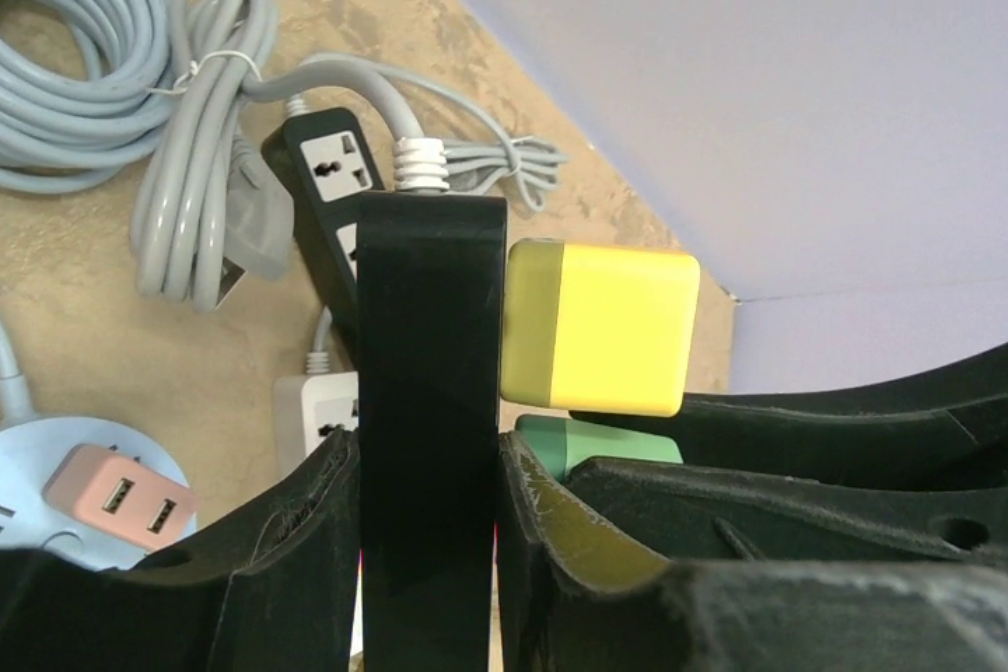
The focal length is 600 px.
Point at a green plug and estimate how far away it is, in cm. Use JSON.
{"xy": [566, 441], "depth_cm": 15.3}
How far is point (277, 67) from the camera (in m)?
0.35
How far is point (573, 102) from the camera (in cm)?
56.8
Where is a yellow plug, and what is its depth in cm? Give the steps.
Location: (599, 301)
Opposite edges: (591, 411), (605, 246)
Span in pixels = √((605 − 591)² + (411 − 246)²) = 166 px
True span ≈ 3.9 cm
Depth = focal length × true span ÷ span in pixels = 600 × 3.9 ÷ 166 = 14.1 cm
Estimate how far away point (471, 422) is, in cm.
12.9
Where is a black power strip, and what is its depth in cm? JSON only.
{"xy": [315, 150], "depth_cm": 32.6}
